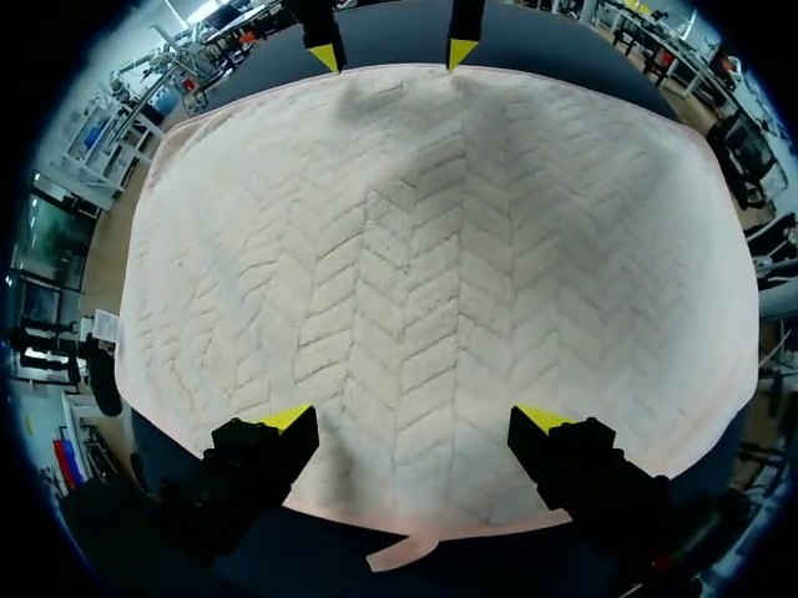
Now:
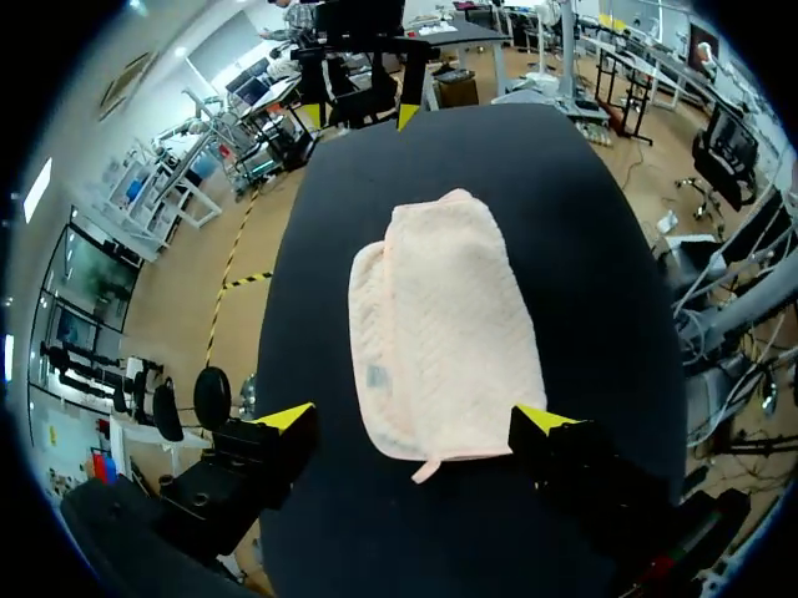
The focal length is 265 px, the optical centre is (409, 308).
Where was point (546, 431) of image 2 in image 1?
on the gripper
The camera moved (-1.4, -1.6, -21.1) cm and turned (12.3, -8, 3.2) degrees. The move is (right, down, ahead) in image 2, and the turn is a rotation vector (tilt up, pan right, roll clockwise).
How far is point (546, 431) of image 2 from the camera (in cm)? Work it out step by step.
Same point in image 1: it moves with the camera, so can't triangulate
Depth ≈ 7.5 cm
